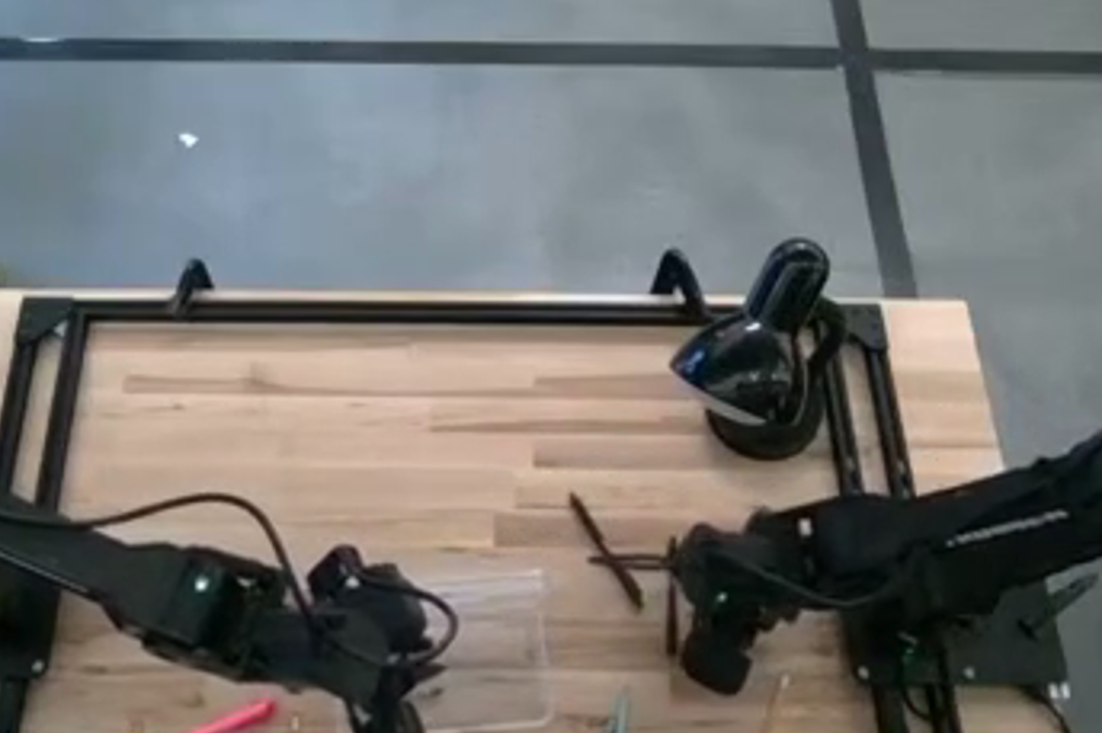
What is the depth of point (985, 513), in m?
0.74
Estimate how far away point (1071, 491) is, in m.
0.70
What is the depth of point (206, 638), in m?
0.69
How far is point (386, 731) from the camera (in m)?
0.76
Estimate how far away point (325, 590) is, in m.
0.84
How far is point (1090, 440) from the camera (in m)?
0.71
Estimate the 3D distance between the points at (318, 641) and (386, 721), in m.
0.13
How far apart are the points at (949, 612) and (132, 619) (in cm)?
68.5
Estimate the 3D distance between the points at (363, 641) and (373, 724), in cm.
11.0
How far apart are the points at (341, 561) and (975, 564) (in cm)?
53.9
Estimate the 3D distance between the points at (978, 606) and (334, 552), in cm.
56.3
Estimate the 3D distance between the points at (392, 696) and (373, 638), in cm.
9.2
